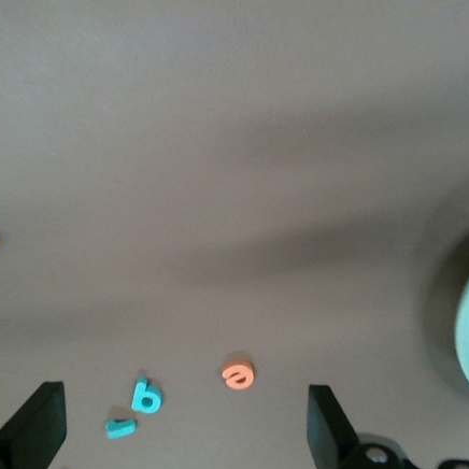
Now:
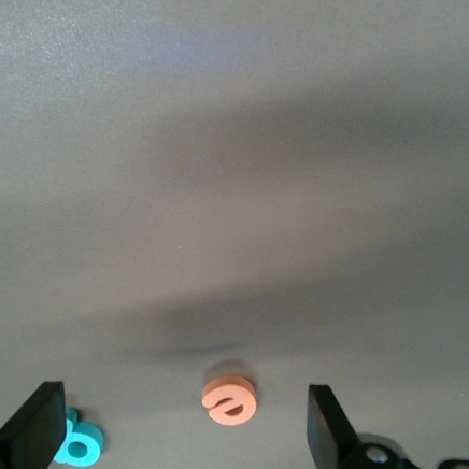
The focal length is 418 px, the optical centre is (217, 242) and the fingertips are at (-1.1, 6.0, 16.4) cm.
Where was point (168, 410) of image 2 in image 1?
[201, 379]
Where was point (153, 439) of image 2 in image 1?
[191, 397]
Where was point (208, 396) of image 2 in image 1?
[225, 371]
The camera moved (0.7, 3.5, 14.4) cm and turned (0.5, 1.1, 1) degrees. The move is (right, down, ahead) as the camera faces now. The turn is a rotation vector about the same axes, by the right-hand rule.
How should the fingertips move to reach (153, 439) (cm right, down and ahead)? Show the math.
Match in image 1: (191, 397)
Lens distortion: small
With the camera's turn undone = (191, 397) rotated by (-0.5, -1.1, -1) degrees = (186, 402)
Disparity in y = 402 − 439 = -37 px
Pixels from centre = 402 − 242 = 160 px
Depth = (focal length × move down − pixels from centre × move ahead) / disparity = (418 × 3.5 − 160 × 14.4) / (-37) = (1463 − 2304) / (-37) = -841 / (-37) = 22.7 cm
Right of the camera = (x − centre x) × depth / focal length = (153 − 217) × 22.7 / 418 = -3.5 cm
Down from the camera = (y − centre y) × depth / focal length = (439 − 242) × 22.7 / 418 = 10.7 cm
Offset = (right, down, depth) − fingertips = (-3.5, 10.7, 22.7) − (-1.1, 6.0, 16.4) = (-2.4, 4.7, 6.3) cm
Between the fingers? no
